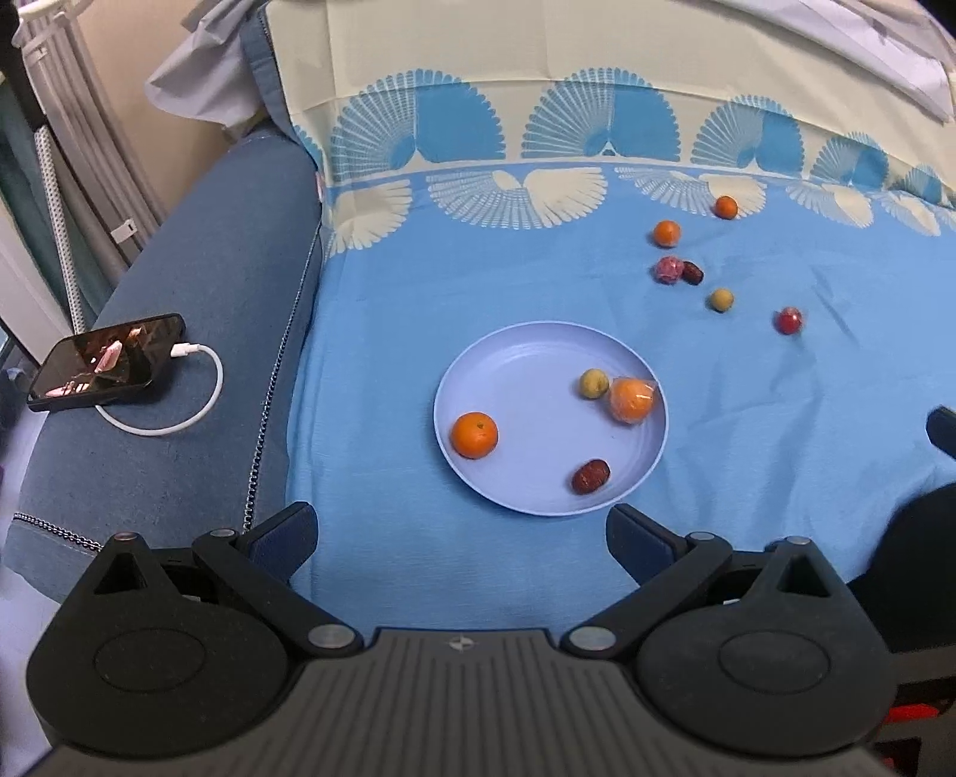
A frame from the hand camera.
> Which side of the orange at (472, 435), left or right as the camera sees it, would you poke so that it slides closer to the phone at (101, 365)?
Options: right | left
right
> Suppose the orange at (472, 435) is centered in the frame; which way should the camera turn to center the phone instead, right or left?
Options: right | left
left
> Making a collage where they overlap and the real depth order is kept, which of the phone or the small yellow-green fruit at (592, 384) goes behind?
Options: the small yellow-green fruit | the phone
the small yellow-green fruit
